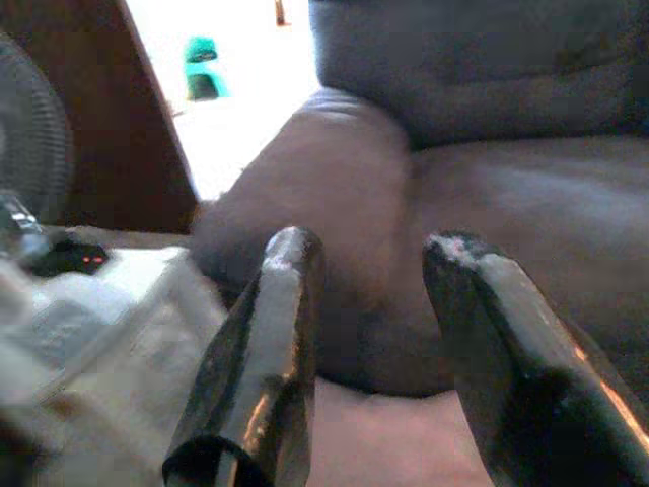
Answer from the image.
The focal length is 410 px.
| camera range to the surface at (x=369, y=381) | 0.565 m |
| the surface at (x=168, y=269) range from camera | 0.784 m |
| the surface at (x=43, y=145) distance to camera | 0.513 m |
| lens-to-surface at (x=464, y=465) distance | 0.488 m |
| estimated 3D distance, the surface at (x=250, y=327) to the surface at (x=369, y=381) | 0.540 m |
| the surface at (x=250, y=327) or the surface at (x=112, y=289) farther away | the surface at (x=112, y=289) |
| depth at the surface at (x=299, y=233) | 0.094 m |
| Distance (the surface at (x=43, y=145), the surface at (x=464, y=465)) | 0.647 m |
